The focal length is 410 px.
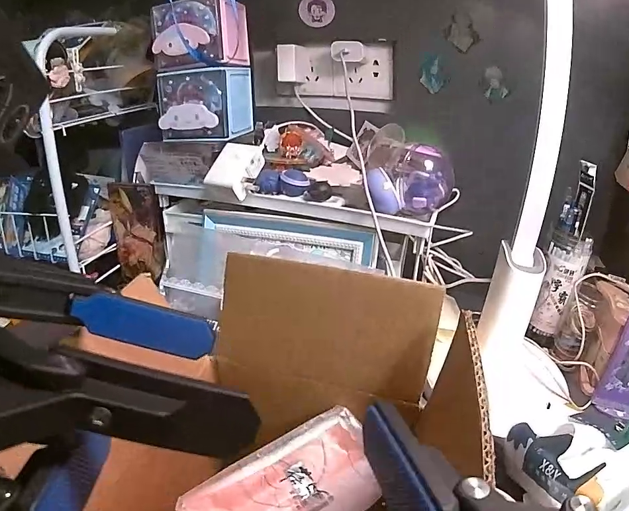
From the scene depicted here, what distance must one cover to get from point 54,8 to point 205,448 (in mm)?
778

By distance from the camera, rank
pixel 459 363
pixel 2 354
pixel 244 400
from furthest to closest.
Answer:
pixel 459 363
pixel 244 400
pixel 2 354

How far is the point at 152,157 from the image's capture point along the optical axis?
442 mm

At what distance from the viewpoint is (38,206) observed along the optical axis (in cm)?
42.9

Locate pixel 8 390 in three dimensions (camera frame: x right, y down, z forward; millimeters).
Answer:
(-56, 25, 57)

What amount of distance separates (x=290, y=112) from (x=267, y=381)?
0.418 metres

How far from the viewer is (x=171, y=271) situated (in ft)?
1.341

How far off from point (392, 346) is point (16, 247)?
526 millimetres

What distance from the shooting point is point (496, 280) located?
0.400m

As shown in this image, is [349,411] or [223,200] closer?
[349,411]

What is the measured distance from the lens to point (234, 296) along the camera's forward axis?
0.793ft

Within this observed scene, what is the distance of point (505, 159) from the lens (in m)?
0.483

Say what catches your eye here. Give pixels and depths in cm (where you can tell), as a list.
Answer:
- duck plush (577,466)
- white shelf (292,208): 41.5 cm

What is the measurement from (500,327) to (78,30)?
57.2 centimetres

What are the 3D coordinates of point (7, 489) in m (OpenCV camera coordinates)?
(-0.061, 0.048, 0.055)

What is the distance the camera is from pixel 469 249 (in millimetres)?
541

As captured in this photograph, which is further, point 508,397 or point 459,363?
point 508,397

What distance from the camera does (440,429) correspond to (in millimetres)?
170
